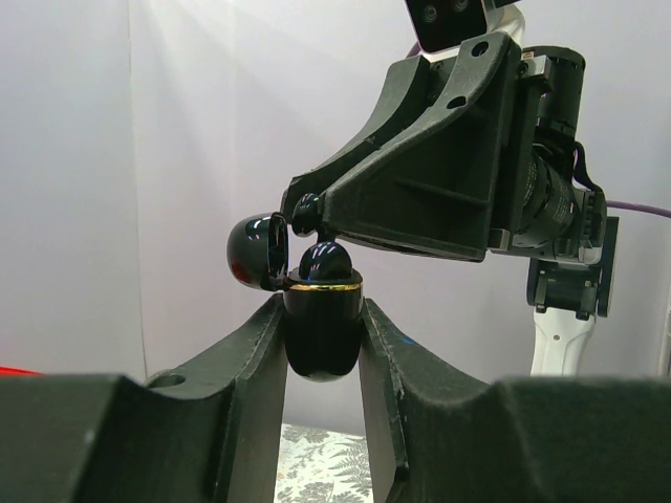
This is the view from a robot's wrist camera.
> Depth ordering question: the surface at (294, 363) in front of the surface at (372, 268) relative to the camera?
yes
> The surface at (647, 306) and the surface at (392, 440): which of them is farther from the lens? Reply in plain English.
The surface at (647, 306) is farther.
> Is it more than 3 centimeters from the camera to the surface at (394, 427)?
yes
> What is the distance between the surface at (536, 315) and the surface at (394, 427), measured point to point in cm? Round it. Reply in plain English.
roughly 51 centimeters
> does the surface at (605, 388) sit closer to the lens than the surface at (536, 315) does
yes
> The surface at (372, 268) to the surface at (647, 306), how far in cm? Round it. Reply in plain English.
Close to 46 centimeters.
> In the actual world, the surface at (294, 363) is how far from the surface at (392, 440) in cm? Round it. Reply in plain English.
roughly 6 centimeters
